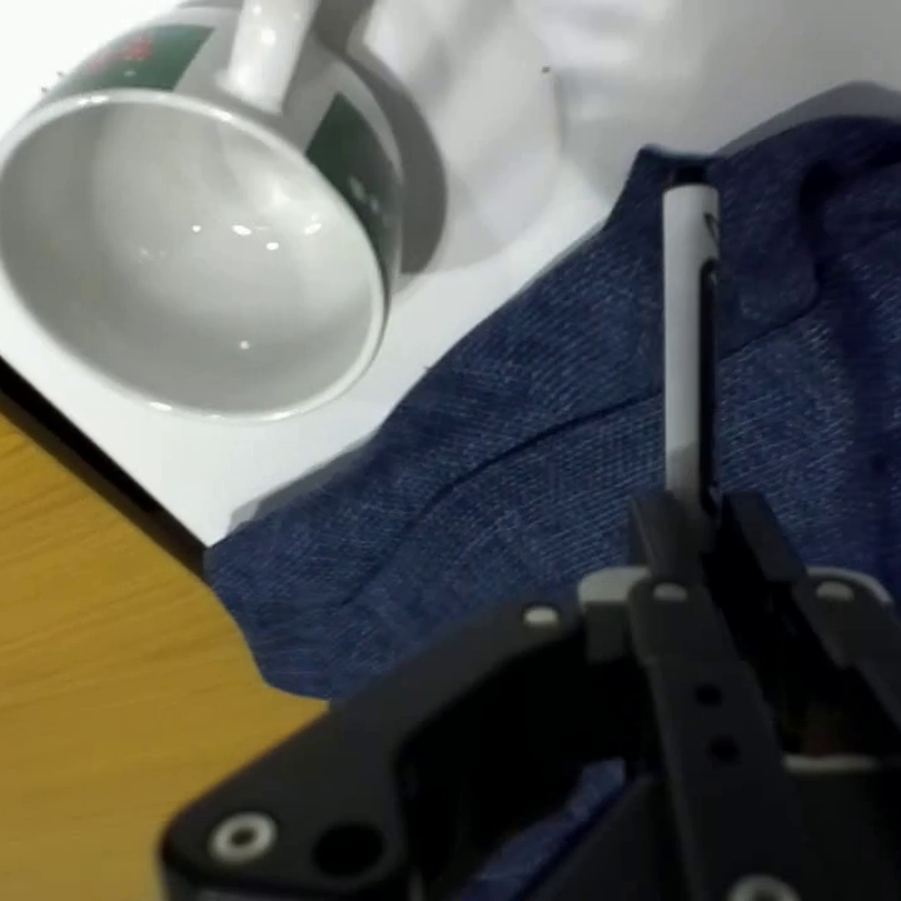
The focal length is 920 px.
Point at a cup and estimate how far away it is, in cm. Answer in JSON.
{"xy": [197, 183], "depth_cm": 33.4}
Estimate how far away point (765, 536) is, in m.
0.148
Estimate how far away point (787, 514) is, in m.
0.367
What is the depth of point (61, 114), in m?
0.240
